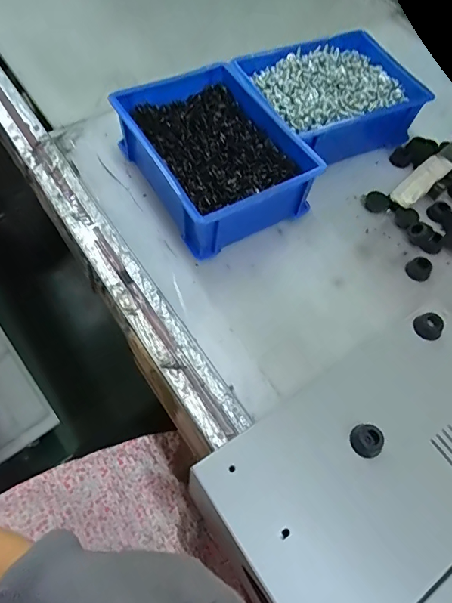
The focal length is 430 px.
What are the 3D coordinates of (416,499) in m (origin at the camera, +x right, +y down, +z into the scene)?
(0.140, 0.145, 0.316)

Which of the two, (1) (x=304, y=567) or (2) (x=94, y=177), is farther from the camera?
(2) (x=94, y=177)

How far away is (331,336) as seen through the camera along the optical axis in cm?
39.2

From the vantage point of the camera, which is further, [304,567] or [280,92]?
[280,92]

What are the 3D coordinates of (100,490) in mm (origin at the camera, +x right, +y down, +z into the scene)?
(-119, 180, 409)

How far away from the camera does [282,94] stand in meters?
0.485

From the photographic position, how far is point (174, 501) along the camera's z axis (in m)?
0.442

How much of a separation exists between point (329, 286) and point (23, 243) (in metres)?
1.107

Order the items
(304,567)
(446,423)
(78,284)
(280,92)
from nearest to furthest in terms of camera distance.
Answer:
(304,567) < (446,423) < (280,92) < (78,284)

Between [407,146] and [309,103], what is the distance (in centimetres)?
13.9

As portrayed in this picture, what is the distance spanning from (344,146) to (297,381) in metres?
0.285

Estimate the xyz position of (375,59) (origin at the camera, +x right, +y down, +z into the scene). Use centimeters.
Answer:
(18.2, -29.5, 52.5)

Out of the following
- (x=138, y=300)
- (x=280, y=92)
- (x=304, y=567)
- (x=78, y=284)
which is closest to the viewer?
(x=304, y=567)

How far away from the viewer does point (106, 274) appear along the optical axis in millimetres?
408

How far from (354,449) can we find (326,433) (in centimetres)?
2.3

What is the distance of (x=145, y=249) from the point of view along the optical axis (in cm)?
43.1

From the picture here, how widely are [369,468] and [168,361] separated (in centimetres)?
18.0

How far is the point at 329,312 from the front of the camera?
1.329 ft

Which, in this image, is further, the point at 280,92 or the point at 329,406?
the point at 280,92

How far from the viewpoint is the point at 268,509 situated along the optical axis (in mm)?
312

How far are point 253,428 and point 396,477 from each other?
0.112 m

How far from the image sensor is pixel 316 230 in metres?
0.455

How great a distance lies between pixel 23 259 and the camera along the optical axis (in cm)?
127.9
